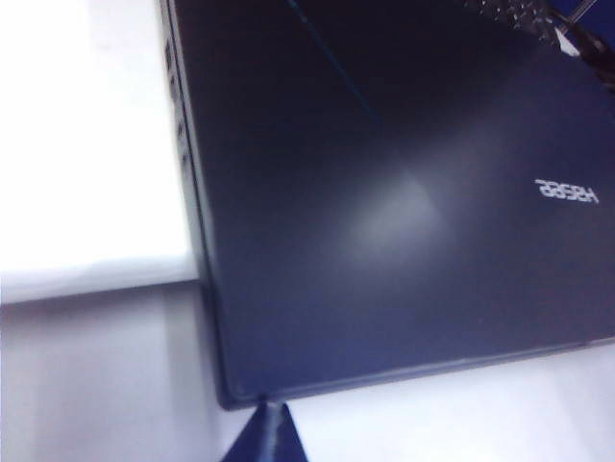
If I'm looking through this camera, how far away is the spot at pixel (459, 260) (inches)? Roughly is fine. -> 6 in
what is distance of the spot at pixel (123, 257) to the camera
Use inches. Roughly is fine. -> 5 in
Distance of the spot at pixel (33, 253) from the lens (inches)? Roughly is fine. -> 4 in
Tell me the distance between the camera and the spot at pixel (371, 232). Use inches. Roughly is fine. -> 6 in
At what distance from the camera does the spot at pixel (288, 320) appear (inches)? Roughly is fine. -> 5 in
